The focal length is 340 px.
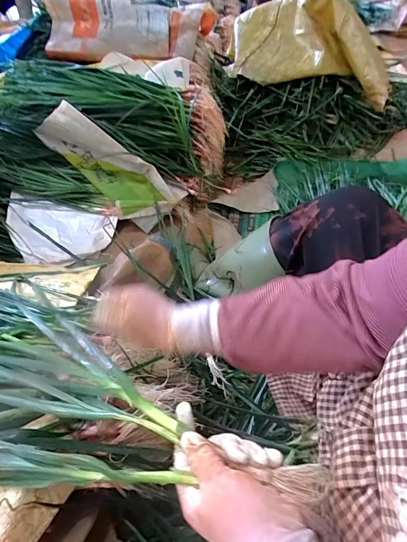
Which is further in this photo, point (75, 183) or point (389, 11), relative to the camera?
point (389, 11)

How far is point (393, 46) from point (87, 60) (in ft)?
4.09

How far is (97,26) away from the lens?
1.15 metres

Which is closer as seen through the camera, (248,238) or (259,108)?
(248,238)

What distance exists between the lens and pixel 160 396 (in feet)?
1.51

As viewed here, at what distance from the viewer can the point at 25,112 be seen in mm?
782

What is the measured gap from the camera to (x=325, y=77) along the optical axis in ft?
3.39

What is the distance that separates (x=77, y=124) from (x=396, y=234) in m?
0.71

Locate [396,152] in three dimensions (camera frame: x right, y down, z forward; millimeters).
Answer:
(656, -403, 1149)

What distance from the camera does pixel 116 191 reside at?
94.2 centimetres

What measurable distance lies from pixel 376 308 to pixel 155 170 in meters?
0.73

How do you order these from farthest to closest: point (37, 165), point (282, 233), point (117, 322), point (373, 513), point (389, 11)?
point (389, 11), point (37, 165), point (282, 233), point (117, 322), point (373, 513)

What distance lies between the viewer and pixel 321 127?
1.07 meters

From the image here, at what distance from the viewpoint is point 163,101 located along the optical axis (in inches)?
34.87

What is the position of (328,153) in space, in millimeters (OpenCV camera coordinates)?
(398, -374, 1074)

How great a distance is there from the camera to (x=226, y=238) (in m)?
0.92

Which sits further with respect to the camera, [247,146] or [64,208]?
[247,146]

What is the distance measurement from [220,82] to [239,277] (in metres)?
0.79

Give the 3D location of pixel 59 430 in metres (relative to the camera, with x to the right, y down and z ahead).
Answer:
(-0.160, 0.178, 0.375)

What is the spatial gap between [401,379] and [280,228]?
1.227 feet

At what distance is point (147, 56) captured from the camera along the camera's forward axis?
1.13 meters

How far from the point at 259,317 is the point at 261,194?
2.389 ft

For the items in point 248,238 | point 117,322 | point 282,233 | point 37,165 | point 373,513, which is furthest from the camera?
point 37,165
